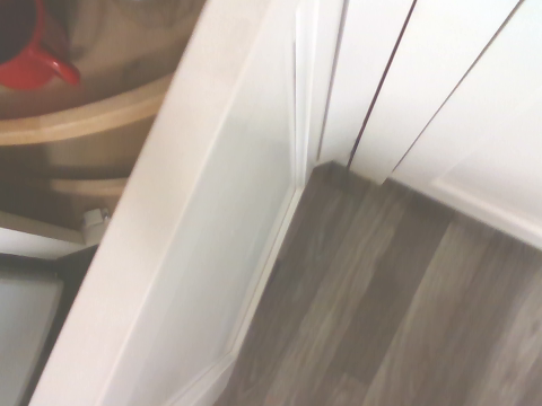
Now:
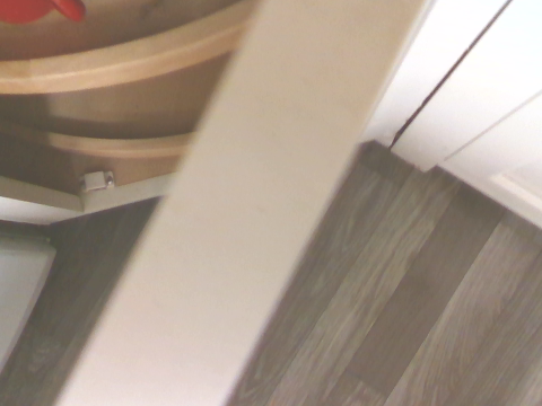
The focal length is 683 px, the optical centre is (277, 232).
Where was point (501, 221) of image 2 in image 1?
[452, 221]
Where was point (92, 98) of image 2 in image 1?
[86, 146]
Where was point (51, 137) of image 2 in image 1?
[54, 182]
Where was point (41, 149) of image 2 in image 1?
[45, 194]
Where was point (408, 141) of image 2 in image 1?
[361, 159]
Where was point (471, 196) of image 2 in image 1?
[424, 201]
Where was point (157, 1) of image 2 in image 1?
[135, 62]
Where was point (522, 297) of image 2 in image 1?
[478, 284]
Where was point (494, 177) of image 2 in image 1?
[434, 182]
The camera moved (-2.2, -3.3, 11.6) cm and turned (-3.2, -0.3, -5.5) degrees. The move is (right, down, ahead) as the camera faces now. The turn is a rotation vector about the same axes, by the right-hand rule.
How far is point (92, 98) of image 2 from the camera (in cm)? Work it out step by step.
In image 1: (86, 146)
Lens distortion: small
Corrected for the turn = (86, 146) rotated by (3.2, 0.3, 5.5) degrees = (99, 89)
Disparity in y = 89 - 98 = -9 px, too small to triangulate
Depth by eye: about 74.7 cm
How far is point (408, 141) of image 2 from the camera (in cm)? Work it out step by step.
In image 1: (361, 159)
Lens distortion: small
Corrected for the turn = (361, 159) rotated by (3.2, 0.3, 5.5) degrees = (374, 129)
Disparity in x = 374 - 408 = -34 px
Pixels from centre = 374 - 277 = 97 px
Depth = (focal length * move right - pixels from centre * move ahead) / disparity = (683 * (-2.2) - 97 * 11.6) / (-34) = (-1502.6 - 1125.2) / (-34) = -2627.8 / (-34) = 77.3 cm
